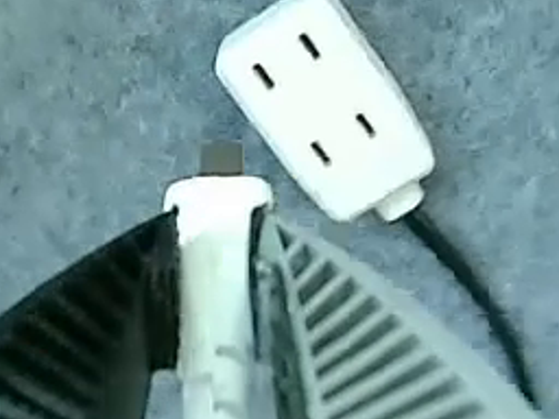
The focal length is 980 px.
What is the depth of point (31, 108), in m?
0.244
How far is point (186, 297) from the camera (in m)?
0.134
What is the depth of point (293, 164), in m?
0.221
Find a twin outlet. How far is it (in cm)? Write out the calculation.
Pixel: (324, 105)
Opposite edges: (261, 13), (403, 215)
Size in pixels = √((403 − 261)² + (215 − 13)²) = 247 px
True size ≈ 5.9 cm
Distance = focal length × true size ÷ size in pixels = 980 × 5.9 ÷ 247 = 23.4 cm
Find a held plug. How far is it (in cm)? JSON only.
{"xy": [215, 321], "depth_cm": 13.3}
